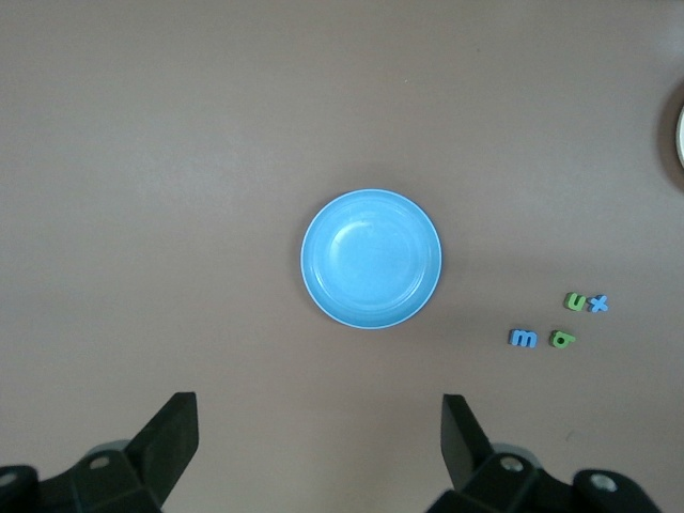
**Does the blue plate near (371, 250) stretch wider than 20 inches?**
No

